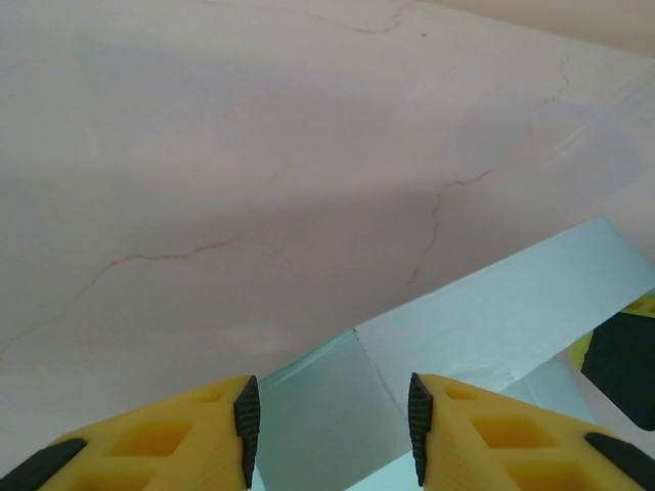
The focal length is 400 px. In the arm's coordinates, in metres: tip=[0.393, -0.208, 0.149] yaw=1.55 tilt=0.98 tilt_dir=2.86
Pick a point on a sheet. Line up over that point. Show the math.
Sheet: at (491, 318)
Where the gripper would land: (300, 407)
Error right in the picture ≈ 0.069 m
Error up in the picture ≈ 0.031 m
Picture right, in the arm's axes = (cos(yaw), sin(yaw)) = (cos(1.55), sin(1.55)) = (0.021, 1.000)
Picture up, in the arm's axes = (-sin(yaw), cos(yaw)) = (-1.000, 0.021)
Move = error right × picture right + error up × picture up = 0.069 × (0.021, 1.000) + 0.031 × (-1.000, 0.021) = (-0.030, 0.070) m
Goal = tip + move = (0.393, -0.208) + (-0.030, 0.070) = (0.363, -0.138) m
Distance to move = √((-0.030)² + 0.070²) = 0.076 m
Lined up already (within 0.02 m)? 0.076 ≥ 0.02, so no
